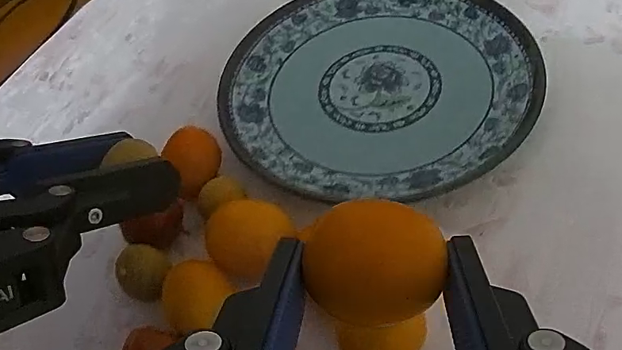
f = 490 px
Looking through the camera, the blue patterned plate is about 0.265 m away.
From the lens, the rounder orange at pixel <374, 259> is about 0.103 m away.
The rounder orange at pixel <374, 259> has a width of 0.033 m.
